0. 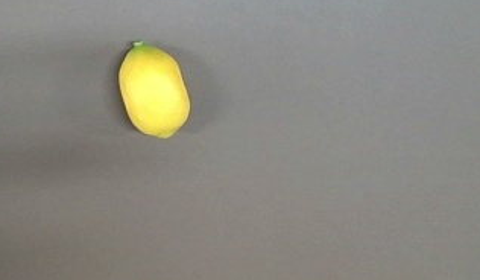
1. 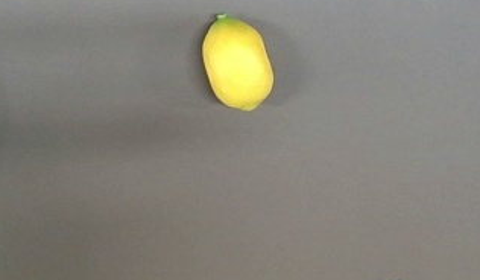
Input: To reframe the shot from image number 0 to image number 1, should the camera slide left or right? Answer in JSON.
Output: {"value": "left"}
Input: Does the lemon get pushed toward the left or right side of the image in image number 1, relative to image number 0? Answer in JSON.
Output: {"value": "right"}
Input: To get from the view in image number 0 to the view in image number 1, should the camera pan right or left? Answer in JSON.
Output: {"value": "left"}
